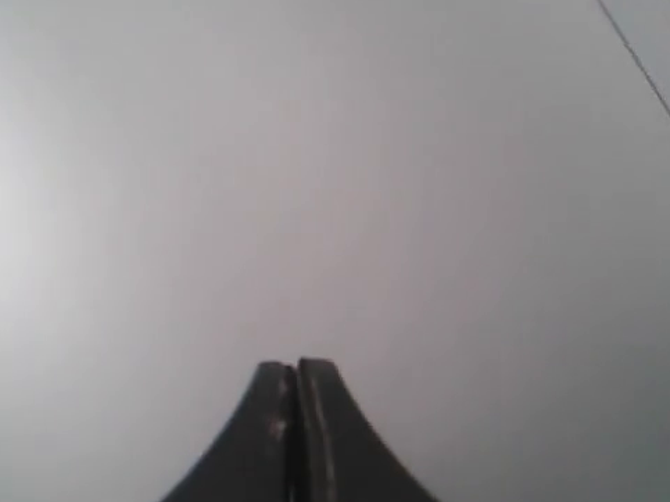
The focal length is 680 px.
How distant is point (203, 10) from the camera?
36.2cm

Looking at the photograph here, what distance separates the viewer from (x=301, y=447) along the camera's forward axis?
0.097 meters

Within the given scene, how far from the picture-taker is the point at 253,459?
8.4cm

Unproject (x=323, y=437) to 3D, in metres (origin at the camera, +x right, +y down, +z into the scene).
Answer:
(-0.002, 0.024, 0.090)

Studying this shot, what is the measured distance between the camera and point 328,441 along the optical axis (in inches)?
3.50

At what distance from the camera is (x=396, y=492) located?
0.078 meters

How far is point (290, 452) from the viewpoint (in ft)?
0.314

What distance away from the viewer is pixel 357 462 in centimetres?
8.4

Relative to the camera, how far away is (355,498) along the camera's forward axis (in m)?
0.076

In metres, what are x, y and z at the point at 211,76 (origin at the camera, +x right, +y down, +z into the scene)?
(-0.064, -0.091, 0.352)

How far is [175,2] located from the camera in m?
0.362
